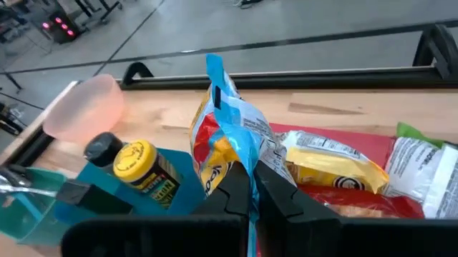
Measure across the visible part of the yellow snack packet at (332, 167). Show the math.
Actual span ≈ 3.4 cm
Edge pixels: (330, 185), (335, 141)
Span in pixels = √((335 − 330)² + (185 − 141)²) = 44 px
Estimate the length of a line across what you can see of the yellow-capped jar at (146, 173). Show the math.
Actual span ≈ 4.5 cm
Edge pixels: (137, 188), (159, 154)
Span in pixels = √((159 − 137)² + (188 − 154)²) = 40 px
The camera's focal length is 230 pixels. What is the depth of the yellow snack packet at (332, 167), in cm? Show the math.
Distance from the camera = focal length × actual span / span in pixels = 230 × 3.4 / 44 = 17.8 cm
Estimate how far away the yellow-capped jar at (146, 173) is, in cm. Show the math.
Distance from the camera = focal length × actual span / span in pixels = 230 × 4.5 / 40 = 25.9 cm
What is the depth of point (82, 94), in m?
0.540
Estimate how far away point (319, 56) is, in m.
1.716
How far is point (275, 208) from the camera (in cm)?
6.7
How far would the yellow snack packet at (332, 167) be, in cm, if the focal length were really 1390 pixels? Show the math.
Distance from the camera = focal length × actual span / span in pixels = 1390 × 3.4 / 44 = 107.4 cm
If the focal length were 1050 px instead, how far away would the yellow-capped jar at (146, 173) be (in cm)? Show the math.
Distance from the camera = focal length × actual span / span in pixels = 1050 × 4.5 / 40 = 118.1 cm
